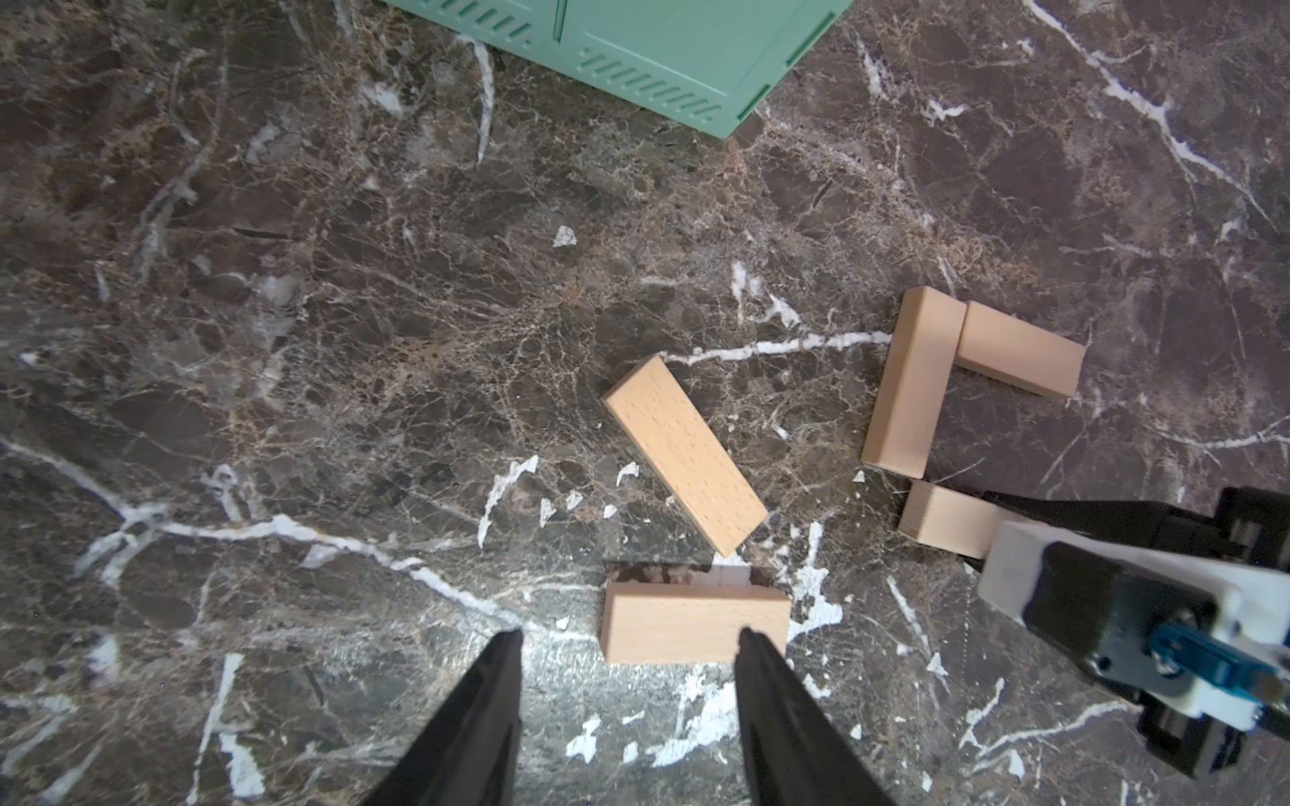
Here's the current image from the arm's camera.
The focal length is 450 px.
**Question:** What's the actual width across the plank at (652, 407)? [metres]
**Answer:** 0.030

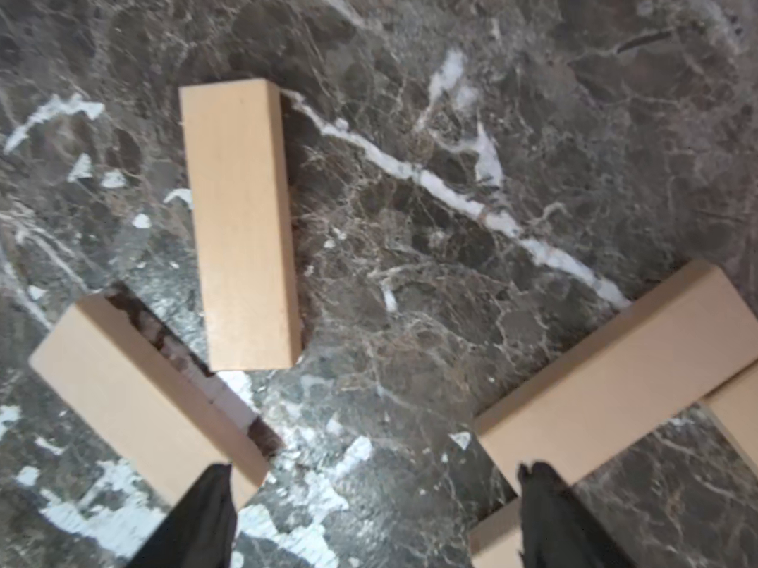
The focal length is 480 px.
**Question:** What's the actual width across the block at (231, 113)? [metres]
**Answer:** 0.032

